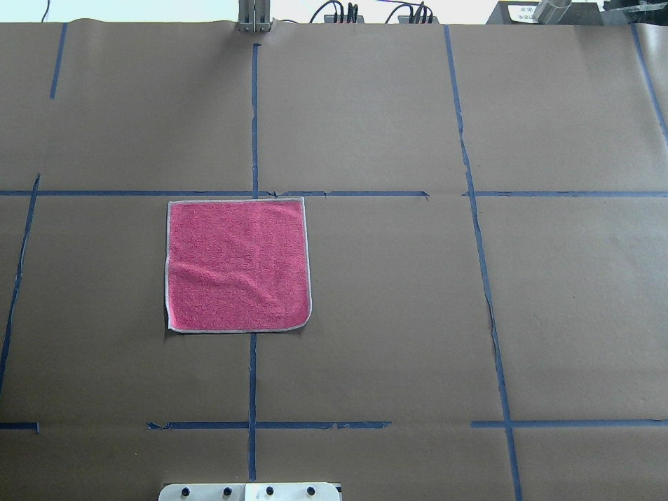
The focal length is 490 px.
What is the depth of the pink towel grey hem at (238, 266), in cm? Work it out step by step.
Real span ≈ 24.0 cm
Opposite edges: (236, 199), (239, 332)
Span in the image = √((239 - 236)² + (332 - 199)²) = 133 px
Depth = focal length × real span / span in the image = 490 × 24.0 / 133 = 88.4 cm
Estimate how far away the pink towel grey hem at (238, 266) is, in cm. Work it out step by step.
Real span ≈ 24.7 cm
Opposite edges: (166, 267), (309, 264)
Span in the image = √((309 - 166)² + (267 - 264)²) = 143 px
Depth = focal length × real span / span in the image = 490 × 24.7 / 143 = 84.6 cm
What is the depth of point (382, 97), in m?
0.97
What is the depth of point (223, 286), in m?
0.83
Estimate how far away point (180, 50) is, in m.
1.02
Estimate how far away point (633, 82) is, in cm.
98.9
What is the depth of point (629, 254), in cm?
85.9
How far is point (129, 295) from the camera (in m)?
0.83
